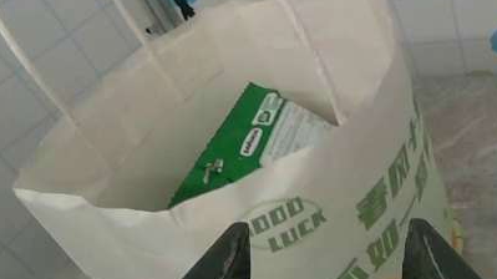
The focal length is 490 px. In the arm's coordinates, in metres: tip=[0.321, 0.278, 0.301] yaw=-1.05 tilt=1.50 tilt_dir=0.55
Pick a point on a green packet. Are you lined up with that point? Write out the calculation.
Green packet: pixel (265, 127)
Going straight down, the gripper lands: below the picture
Gap right in the picture ≈ -0.085 m
Gap up in the picture ≈ 0.198 m
Picture right, in the arm's axes = (cos(yaw), sin(yaw)) = (cos(-1.05), sin(-1.05)) = (0.498, -0.867)
Picture up, in the arm's axes = (-sin(yaw), cos(yaw)) = (0.867, 0.498)
Move = gap right × picture right + gap up × picture up = -0.085 × (0.498, -0.867) + 0.198 × (0.867, 0.498) = (0.129, 0.172) m
Goal = tip + move = (0.321, 0.278) + (0.129, 0.172) = (0.450, 0.450) m
Length of the move = √(0.129² + 0.172²) = 0.215 m
Lined up (within 0.02 m)? 0.215 ≥ 0.02, so no
